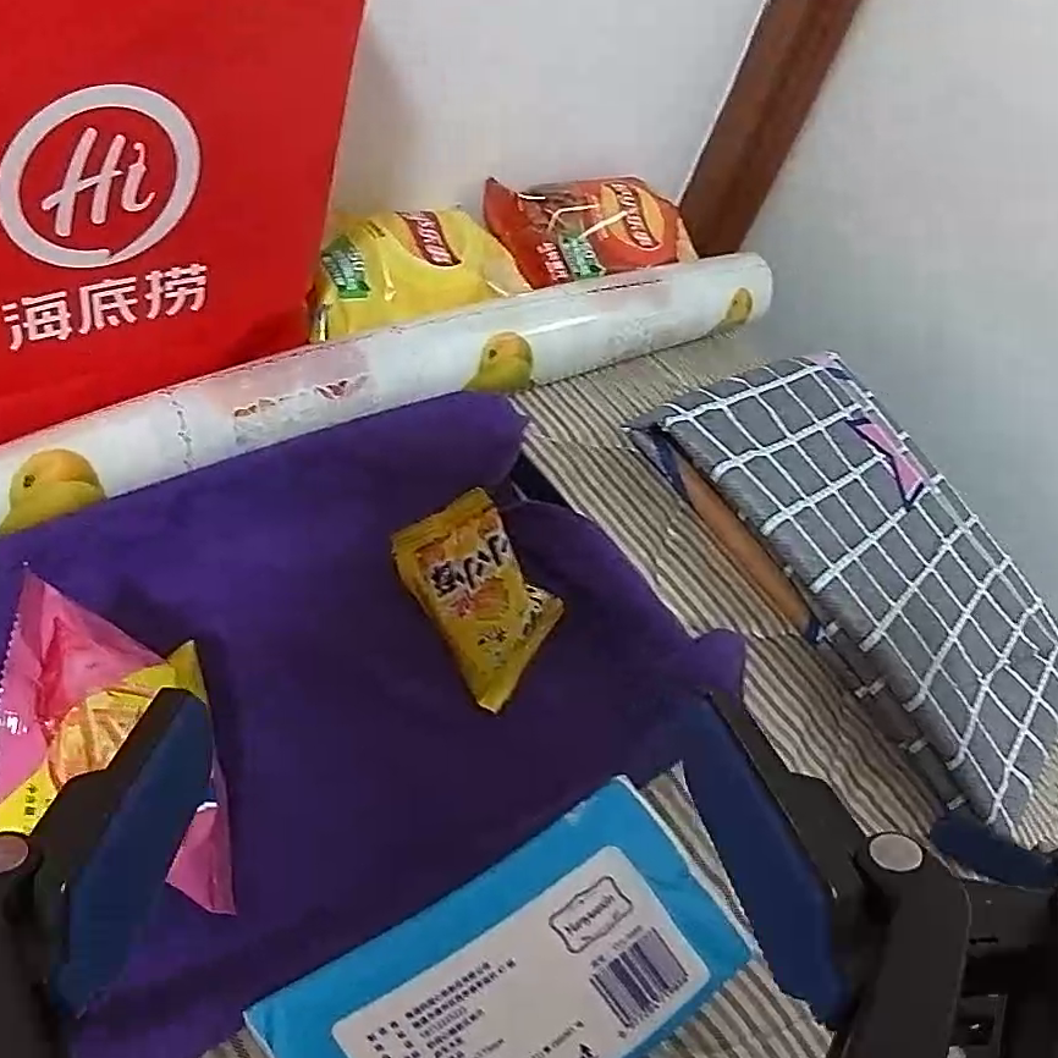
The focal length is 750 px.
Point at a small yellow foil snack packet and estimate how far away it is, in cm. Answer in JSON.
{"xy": [477, 601], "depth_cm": 31.2}
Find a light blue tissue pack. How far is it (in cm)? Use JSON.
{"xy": [496, 986], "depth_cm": 19.6}
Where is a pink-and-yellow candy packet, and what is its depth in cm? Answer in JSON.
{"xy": [70, 704], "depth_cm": 21.6}
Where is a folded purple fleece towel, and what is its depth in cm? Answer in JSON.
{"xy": [337, 632], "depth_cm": 32.8}
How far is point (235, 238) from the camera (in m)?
0.316
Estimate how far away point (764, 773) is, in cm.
8.5
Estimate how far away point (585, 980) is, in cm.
20.2
